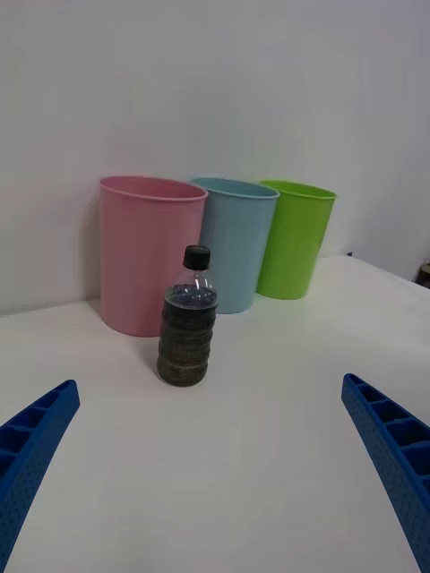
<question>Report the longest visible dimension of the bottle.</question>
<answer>7.3 inches</answer>
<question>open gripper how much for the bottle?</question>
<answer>2.6 inches</answer>
